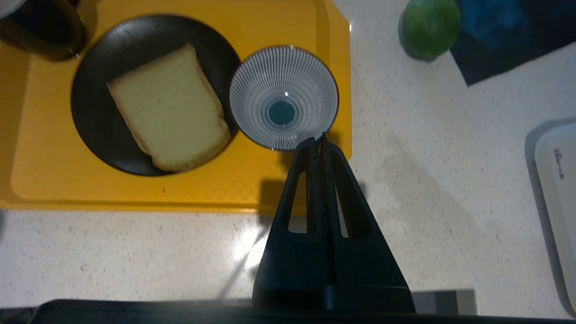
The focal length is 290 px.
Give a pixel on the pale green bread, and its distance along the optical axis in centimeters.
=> (169,107), 33.4 centimetres
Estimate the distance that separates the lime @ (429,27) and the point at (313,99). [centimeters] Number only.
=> 16.4
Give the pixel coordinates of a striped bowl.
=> (283,96)
